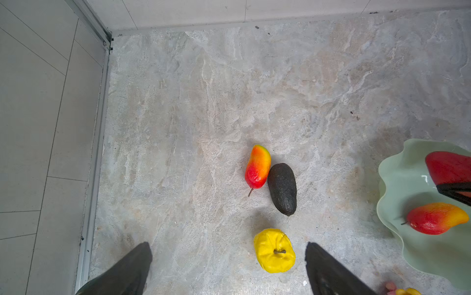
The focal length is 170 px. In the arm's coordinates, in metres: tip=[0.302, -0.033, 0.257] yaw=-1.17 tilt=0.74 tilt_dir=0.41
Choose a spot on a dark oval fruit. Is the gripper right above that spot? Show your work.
Dark oval fruit: at (282, 182)
Where the gripper would land: (230, 214)
Error right in the picture ≈ 0.098 m
Error up in the picture ≈ 0.054 m
Picture right, in the arm's axes = (cos(yaw), sin(yaw)) = (cos(-1.17), sin(-1.17)) = (0.390, -0.921)
Picture up, in the arm's axes = (-sin(yaw), cos(yaw)) = (0.921, 0.390)
Move = error right * picture right + error up * picture up = 0.098 * (0.390, -0.921) + 0.054 * (0.921, 0.390) = (0.088, -0.069) m
Goal = tip + move = (0.302, -0.033) + (0.088, -0.069) = (0.390, -0.102) m
Length of the move = sqrt(0.088^2 + (-0.069)^2) = 0.112 m
Lined up (within 0.02 m)? 0.112 >= 0.02, so no
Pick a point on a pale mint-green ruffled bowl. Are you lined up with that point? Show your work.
Pale mint-green ruffled bowl: at (404, 196)
Where the gripper would land: (230, 214)
Error right in the picture ≈ 0.353 m
Error up in the picture ≈ 0.031 m
Picture right, in the arm's axes = (cos(yaw), sin(yaw)) = (cos(-1.17), sin(-1.17)) = (0.390, -0.921)
Picture up, in the arm's axes = (-sin(yaw), cos(yaw)) = (0.921, 0.390)
Move = error right * picture right + error up * picture up = 0.353 * (0.390, -0.921) + 0.031 * (0.921, 0.390) = (0.166, -0.313) m
Goal = tip + move = (0.302, -0.033) + (0.166, -0.313) = (0.468, -0.346) m
Length of the move = sqrt(0.166^2 + (-0.313)^2) = 0.354 m
Lined up (within 0.02 m)? 0.354 >= 0.02, so no
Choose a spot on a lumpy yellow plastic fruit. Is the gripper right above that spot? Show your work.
Lumpy yellow plastic fruit: at (275, 254)
Where the gripper would land: (230, 214)
Error right in the picture ≈ 0.073 m
Error up in the picture ≈ -0.055 m
Picture right, in the arm's axes = (cos(yaw), sin(yaw)) = (cos(-1.17), sin(-1.17)) = (0.390, -0.921)
Picture up, in the arm's axes = (-sin(yaw), cos(yaw)) = (0.921, 0.390)
Move = error right * picture right + error up * picture up = 0.073 * (0.390, -0.921) + (-0.055) * (0.921, 0.390) = (-0.022, -0.089) m
Goal = tip + move = (0.302, -0.033) + (-0.022, -0.089) = (0.280, -0.122) m
Length of the move = sqrt((-0.022)^2 + (-0.089)^2) = 0.092 m
Lined up (within 0.02 m)? 0.092 >= 0.02, so no
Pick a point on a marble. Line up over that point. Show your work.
Marble: at (326, 90)
Where the gripper would land: (230, 214)
Error right in the picture ≈ 0.230 m
Error up in the picture ≈ 0.258 m
Picture right, in the arm's axes = (cos(yaw), sin(yaw)) = (cos(-1.17), sin(-1.17)) = (0.390, -0.921)
Picture up, in the arm's axes = (-sin(yaw), cos(yaw)) = (0.921, 0.390)
Move = error right * picture right + error up * picture up = 0.230 * (0.390, -0.921) + 0.258 * (0.921, 0.390) = (0.327, -0.111) m
Goal = tip + move = (0.302, -0.033) + (0.327, -0.111) = (0.629, -0.144) m
Length of the move = sqrt(0.327^2 + (-0.111)^2) = 0.345 m
Lined up to begin with (within 0.02 m)? 0.345 >= 0.02, so no
